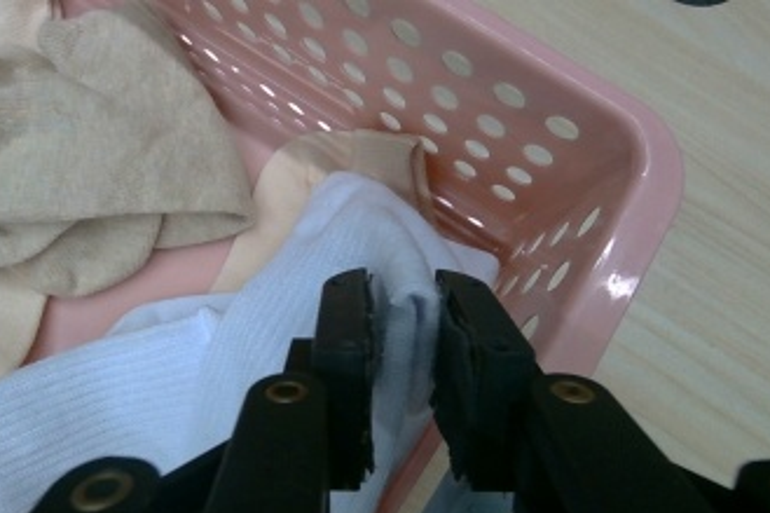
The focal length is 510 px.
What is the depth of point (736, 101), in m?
0.20
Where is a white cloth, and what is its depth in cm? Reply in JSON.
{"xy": [139, 394], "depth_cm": 15.4}
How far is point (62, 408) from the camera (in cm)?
14.8
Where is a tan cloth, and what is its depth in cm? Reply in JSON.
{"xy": [52, 160], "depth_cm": 16.3}
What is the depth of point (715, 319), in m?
0.19
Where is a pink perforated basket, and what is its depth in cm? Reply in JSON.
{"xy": [555, 165], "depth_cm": 13.8}
